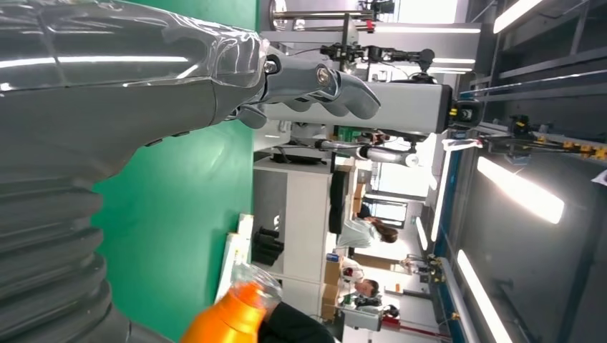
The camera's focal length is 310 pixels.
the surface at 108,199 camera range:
16.9 inches
